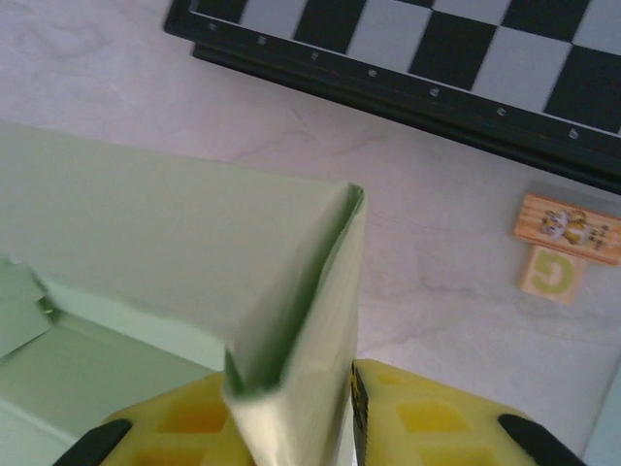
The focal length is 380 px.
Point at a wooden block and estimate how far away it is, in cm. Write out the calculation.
Location: (574, 230)
Edges: (565, 251), (578, 207)
Span in pixels = √((578 - 565)² + (251 - 207)²) = 46 px
Real span ≈ 2.8 cm
Distance = focal length × real span / span in pixels = 380 × 2.8 / 46 = 23.1 cm
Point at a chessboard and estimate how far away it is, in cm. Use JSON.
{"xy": [511, 78], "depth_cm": 21.6}
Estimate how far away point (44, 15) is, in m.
0.355
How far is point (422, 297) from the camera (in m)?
0.266
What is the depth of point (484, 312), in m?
0.256
